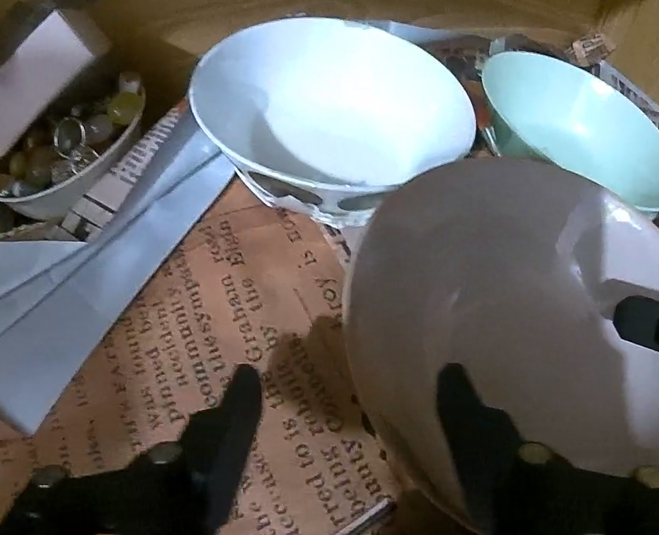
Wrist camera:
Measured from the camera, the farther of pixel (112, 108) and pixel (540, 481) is pixel (112, 108).
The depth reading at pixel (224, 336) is 17 cm.
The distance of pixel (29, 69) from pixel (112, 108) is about 5 cm.
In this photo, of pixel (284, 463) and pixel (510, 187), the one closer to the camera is pixel (284, 463).
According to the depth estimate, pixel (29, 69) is 14 cm from the camera.
